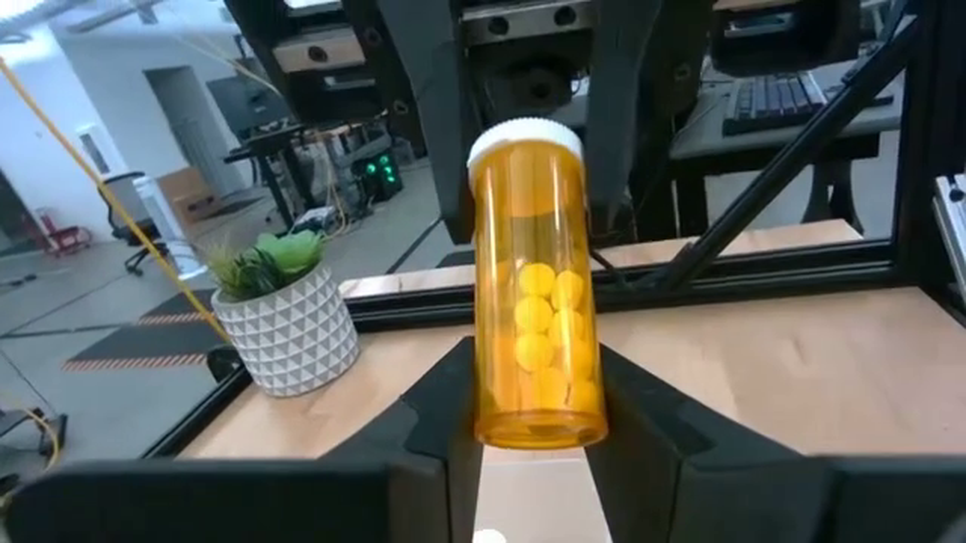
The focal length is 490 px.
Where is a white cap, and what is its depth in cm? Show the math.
Pixel: (529, 128)
Edge pixels: (473, 145), (576, 137)
Size in pixels = √((576 − 473)² + (145 − 137)²) = 103 px
Actual size ≈ 2.2 cm
Distance = focal length × actual size / size in pixels = 490 × 2.2 / 103 = 10.5 cm
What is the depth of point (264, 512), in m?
0.036
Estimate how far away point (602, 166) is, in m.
0.099
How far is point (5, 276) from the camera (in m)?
4.909
